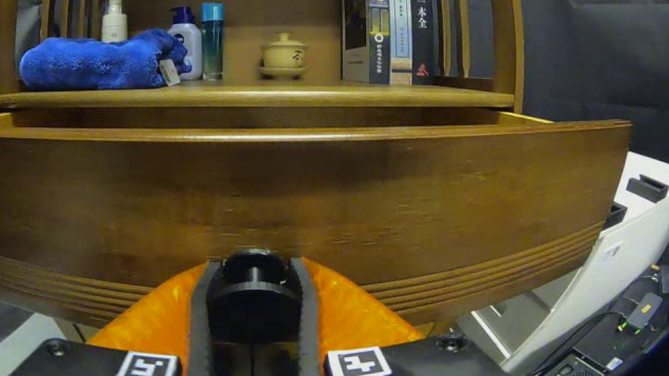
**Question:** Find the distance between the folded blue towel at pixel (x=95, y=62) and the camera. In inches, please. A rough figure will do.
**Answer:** 10

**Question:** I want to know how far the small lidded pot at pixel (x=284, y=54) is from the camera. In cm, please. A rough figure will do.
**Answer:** 51

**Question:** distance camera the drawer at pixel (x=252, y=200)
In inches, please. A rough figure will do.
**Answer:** 6

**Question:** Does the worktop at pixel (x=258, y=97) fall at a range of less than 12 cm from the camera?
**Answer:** No

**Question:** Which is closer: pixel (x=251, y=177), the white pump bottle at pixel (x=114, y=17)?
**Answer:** pixel (x=251, y=177)

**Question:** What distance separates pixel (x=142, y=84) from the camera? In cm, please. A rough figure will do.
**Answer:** 29

